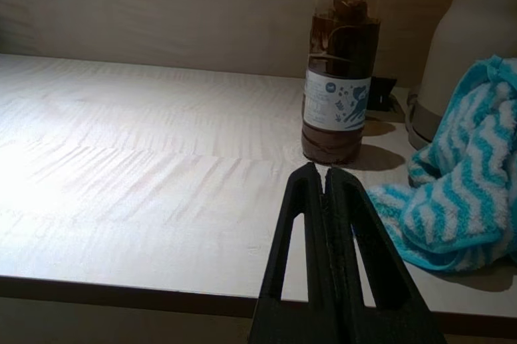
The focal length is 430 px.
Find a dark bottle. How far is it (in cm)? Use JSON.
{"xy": [345, 20], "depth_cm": 38.6}
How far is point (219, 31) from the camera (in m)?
0.698
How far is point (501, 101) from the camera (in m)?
0.331
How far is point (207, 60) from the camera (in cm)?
72.2
